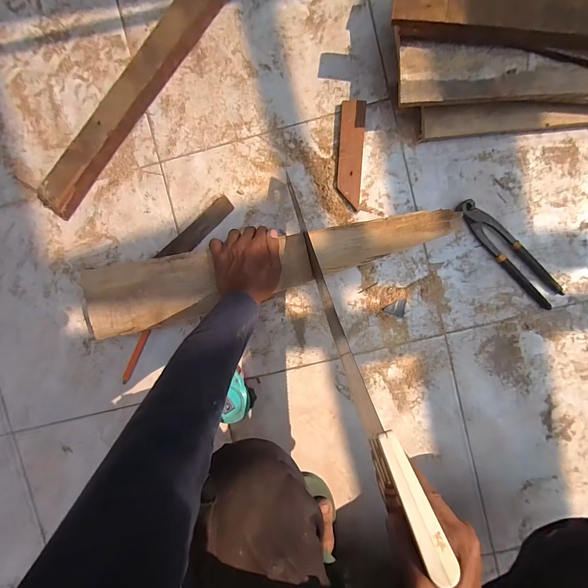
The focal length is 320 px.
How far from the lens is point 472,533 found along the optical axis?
0.30 m

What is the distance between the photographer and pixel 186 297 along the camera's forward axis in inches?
19.44

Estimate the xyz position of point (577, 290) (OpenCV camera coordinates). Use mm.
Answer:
(466, -6, 523)

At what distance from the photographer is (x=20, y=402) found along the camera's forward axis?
0.60m

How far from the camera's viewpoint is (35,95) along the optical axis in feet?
1.80

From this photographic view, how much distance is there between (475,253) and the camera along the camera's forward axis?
53.0 cm

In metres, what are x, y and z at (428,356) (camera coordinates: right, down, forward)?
(0.230, 0.108, 0.544)

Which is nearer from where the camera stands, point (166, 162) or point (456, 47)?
point (456, 47)

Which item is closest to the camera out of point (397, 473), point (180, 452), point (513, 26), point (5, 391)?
point (180, 452)

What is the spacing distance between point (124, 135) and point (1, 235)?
0.964 feet

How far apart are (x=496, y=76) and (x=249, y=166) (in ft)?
1.25

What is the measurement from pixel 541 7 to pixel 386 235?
0.34 metres

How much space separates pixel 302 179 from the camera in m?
0.54

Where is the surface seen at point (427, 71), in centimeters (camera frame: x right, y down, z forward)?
(18.8, -31.3, 44.6)

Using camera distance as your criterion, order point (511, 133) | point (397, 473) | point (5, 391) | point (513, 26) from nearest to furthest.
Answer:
1. point (397, 473)
2. point (513, 26)
3. point (511, 133)
4. point (5, 391)

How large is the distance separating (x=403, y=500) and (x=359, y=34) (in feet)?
2.15

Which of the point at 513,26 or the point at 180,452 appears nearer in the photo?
the point at 180,452

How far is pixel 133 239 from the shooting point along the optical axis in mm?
557

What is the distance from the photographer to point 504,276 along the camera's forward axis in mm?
529

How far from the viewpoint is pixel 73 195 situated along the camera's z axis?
0.54 m

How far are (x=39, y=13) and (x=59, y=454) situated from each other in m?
0.77

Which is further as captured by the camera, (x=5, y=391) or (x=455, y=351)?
(x=5, y=391)

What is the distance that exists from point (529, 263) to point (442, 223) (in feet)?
0.58
